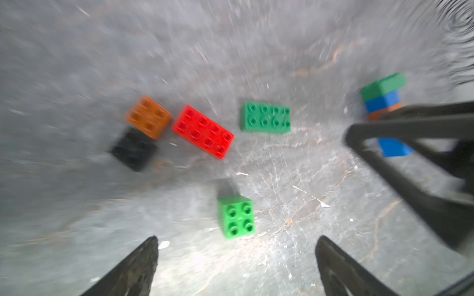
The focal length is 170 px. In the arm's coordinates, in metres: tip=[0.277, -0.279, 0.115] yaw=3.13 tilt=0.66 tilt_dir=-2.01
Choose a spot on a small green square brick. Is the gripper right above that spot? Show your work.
Small green square brick: pixel (236, 216)
Spot straight below the gripper: (207, 205)
Error right in the image ≈ 0.022 m
Error up in the image ≈ -0.003 m
Image right, in the arm's axes = (cos(yaw), sin(yaw)) = (cos(3.13), sin(3.13)) = (-1.000, 0.012)
Image up, in the arm's axes = (-sin(yaw), cos(yaw)) = (-0.012, -1.000)
Move = error right × image right + error up × image up = 0.022 × (-1.000, 0.012) + (-0.003) × (-0.012, -1.000) = (-0.022, 0.003) m
Target = tip + move = (0.277, -0.279) + (-0.022, 0.003) = (0.255, -0.276) m
Length of the move = √((-0.022)² + 0.003²) = 0.022 m
Lined up (within 0.02 m)? 0.022 ≥ 0.02, so no
